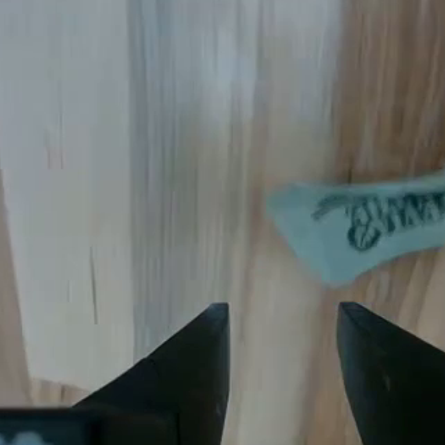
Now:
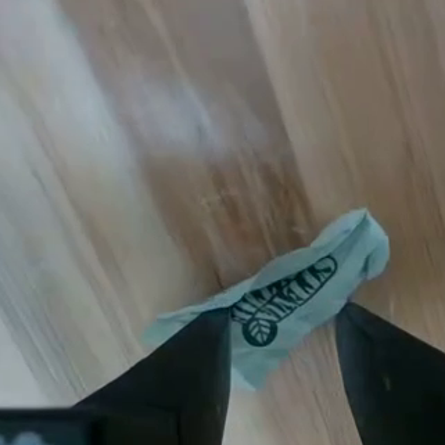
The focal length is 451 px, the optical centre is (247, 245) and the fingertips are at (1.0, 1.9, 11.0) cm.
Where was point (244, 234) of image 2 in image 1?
[395, 144]
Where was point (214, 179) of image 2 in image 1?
[398, 87]
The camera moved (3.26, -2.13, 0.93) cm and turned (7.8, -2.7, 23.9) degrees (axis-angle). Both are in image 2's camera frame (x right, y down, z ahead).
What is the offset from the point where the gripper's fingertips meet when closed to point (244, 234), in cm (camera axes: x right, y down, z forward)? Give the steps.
In image 1: (395, 144)
Lens distortion: small
With the camera's turn undone = (395, 144) rotated by (-7.8, 2.7, -23.9) degrees = (373, 150)
Parallax in x = 373 - 244 = 129 px
Pixels from centre = 373 - 247 = 126 px
Depth = (focal length * move right - pixels from centre * move ahead) / parallax = (451 * 3.26 - 126 * 0.93) / 129 = (1470.26 - 117.18) / 129 = 1353.08 / 129 = 10.5 cm
Right of the camera = (x - centre x) * depth / focal length = (244 - 247) * 10.5 / 451 = -0.1 cm
Down from the camera = (y - centre y) * depth / focal length = (234 - 245) * 10.5 / 451 = -0.3 cm
From the fingertips = (right, down, depth) - fingertips = (-0.1, -0.3, 10.5) - (1.0, 1.9, 11.0) = (-1.1, -2.2, -0.5) cm
Between the fingers? no
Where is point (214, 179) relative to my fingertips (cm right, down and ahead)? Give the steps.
In image 1: (398, 87)
Lens distortion: small
With the camera's turn undone = (398, 87) rotated by (-7.8, 2.7, -23.9) degrees = (351, 100)
Parallax in x = 351 - 214 = 137 px
Pixels from centre = 351 - 247 = 104 px
Depth = (focal length * move right - pixels from centre * move ahead) / parallax = (451 * 3.26 - 104 * 0.93) / 137 = (1470.26 - 96.72) / 137 = 1373.54 / 137 = 10.0 cm
Right of the camera = (x - centre x) * depth / focal length = (214 - 247) * 10.0 / 451 = -0.7 cm
Down from the camera = (y - centre y) * depth / focal length = (179 - 245) * 10.0 / 451 = -1.5 cm
From the fingertips = (right, down, depth) - fingertips = (-0.7, -1.5, 10.0) - (1.0, 1.9, 11.0) = (-1.7, -3.4, -1.0) cm
Between the fingers? no
